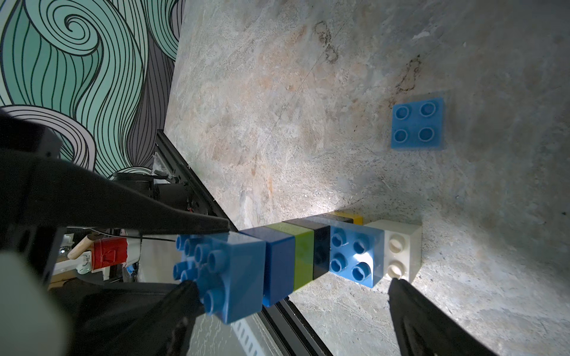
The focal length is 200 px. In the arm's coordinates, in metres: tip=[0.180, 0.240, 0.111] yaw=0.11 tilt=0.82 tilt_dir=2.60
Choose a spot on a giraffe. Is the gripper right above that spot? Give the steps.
Giraffe: pixel (311, 252)
Where the gripper would land: (342, 256)
Error right in the image ~ -0.010 m
Error up in the image ~ 0.005 m
Image right, in the arm's axes = (cos(yaw), sin(yaw)) = (cos(0.11), sin(0.11)) = (0.994, 0.110)
Image up, in the arm's axes = (-sin(yaw), cos(yaw)) = (-0.110, 0.994)
Move = error right * image right + error up * image up = -0.010 * (0.994, 0.110) + 0.005 * (-0.110, 0.994) = (-0.010, 0.004) m
Goal = tip + move = (0.180, 0.240) + (-0.010, 0.004) = (0.170, 0.244) m
Distance to move = sqrt((-0.010)**2 + 0.004**2) = 0.011 m
Lined up (within 0.02 m)? 0.011 < 0.02, so yes
